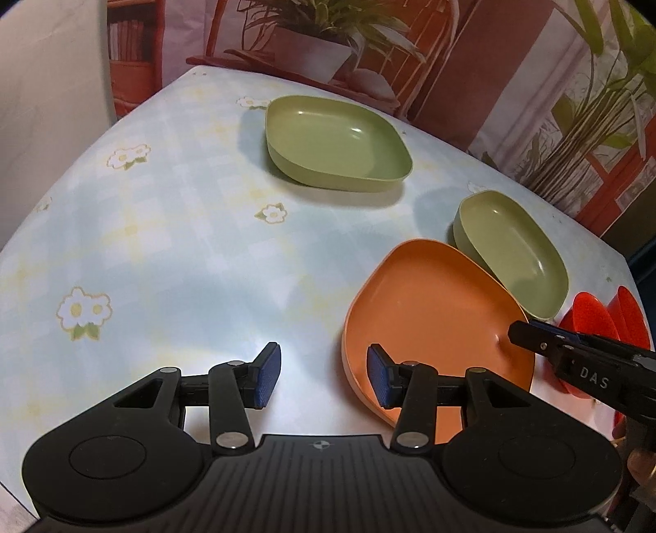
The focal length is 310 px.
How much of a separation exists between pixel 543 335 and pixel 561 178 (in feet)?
1.56

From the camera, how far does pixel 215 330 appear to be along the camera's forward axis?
0.601 ft

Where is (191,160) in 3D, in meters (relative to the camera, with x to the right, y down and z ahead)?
(-0.124, -0.109, 0.258)

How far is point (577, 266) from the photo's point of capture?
34.5 cm

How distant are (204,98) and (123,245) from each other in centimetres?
24.5

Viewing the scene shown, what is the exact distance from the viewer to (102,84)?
0.60 metres

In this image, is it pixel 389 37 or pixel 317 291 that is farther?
pixel 389 37

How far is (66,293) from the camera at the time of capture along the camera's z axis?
164mm

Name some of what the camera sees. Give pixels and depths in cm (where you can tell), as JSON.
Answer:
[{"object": "orange plate", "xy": [435, 316], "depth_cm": 21.1}, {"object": "table", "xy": [185, 246], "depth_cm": 20.9}, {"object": "small green plate", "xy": [336, 142], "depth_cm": 31.6}, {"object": "larger green plate", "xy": [513, 250], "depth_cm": 29.1}, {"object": "red bowl", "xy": [591, 320]}]

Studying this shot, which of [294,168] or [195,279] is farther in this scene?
[294,168]

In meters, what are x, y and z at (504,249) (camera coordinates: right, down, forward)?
(0.196, -0.028, 0.288)

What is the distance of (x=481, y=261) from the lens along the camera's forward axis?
8.91 inches

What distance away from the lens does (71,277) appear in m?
0.17

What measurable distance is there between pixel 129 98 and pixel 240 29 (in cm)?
36.9

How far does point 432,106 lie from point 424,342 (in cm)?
45.4

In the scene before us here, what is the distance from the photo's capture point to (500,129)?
440mm

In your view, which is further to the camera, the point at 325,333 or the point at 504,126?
the point at 504,126

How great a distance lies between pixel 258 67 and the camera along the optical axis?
482 mm
